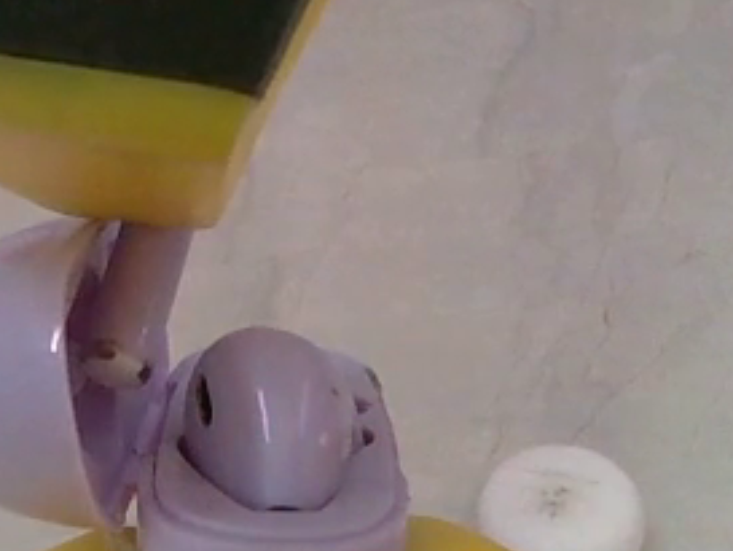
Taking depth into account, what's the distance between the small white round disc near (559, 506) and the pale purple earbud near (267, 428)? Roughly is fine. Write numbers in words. Two hundred sixty-nine millimetres.
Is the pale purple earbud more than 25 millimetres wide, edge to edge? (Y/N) N.
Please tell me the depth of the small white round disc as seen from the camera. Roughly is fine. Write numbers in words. Three hundred fifteen millimetres.
